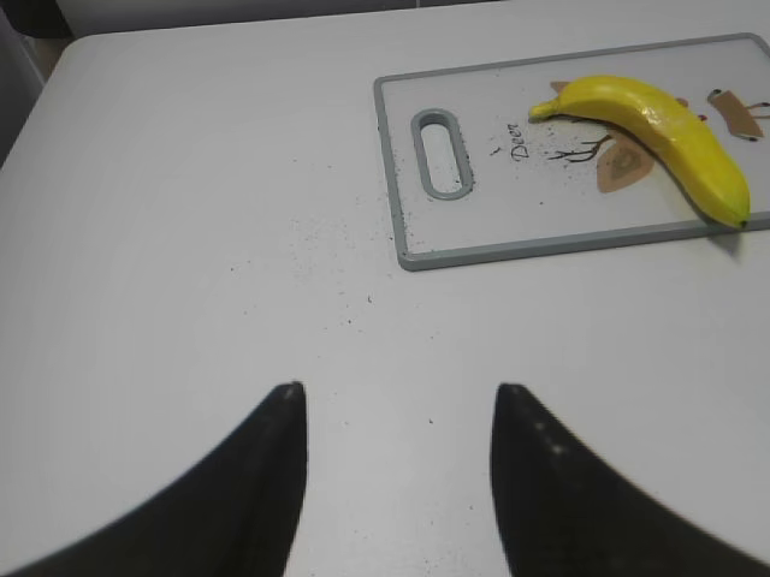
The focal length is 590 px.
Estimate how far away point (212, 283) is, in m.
0.426
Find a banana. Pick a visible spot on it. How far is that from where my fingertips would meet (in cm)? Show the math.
Where the fingertips would meet: at (399, 430), depth ≈ 12.0 cm
Banana: at (627, 102), depth ≈ 46.7 cm
Ahead = object depth - fingertip depth = 46.7 - 12.0 = 34.7 cm
Right of the fingertips ≈ 18.5 cm
Down from the fingertips ≈ -16.5 cm
Total distance = √(ahead² + right² + down²) = √(34.7² + 18.5² + (-16.5)²) = 42.6 cm
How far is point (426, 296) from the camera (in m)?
0.407
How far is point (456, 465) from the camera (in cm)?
33.5
